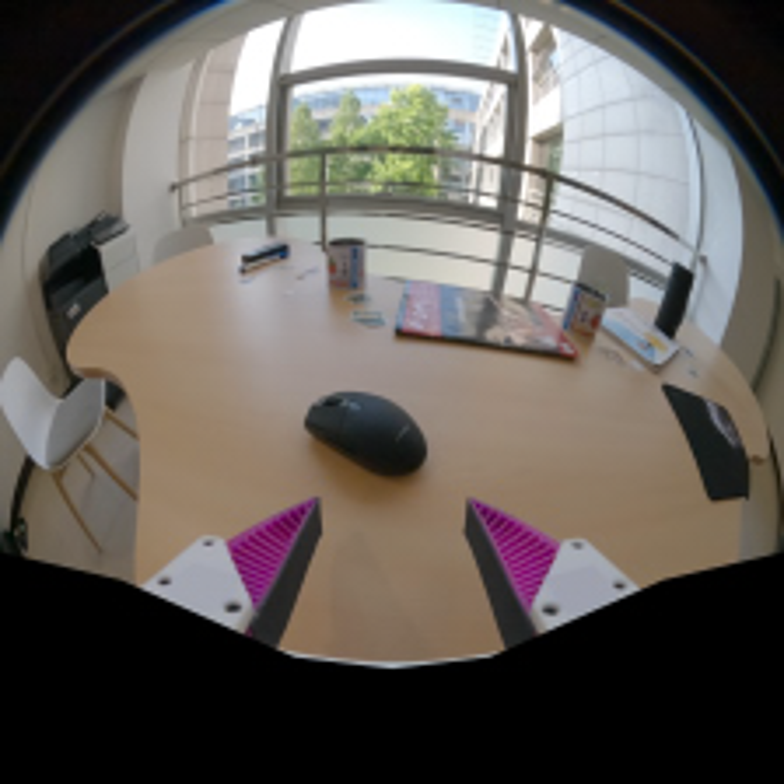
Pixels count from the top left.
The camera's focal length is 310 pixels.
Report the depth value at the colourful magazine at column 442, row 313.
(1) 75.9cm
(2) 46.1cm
(2)
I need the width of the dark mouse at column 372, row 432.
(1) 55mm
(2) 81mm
(1)
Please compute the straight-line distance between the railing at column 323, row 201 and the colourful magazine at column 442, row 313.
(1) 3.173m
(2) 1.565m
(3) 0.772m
(2)
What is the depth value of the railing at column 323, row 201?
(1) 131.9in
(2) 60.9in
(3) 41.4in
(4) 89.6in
(2)
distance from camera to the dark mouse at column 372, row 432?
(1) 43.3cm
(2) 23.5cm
(2)
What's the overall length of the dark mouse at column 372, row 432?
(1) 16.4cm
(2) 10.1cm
(2)
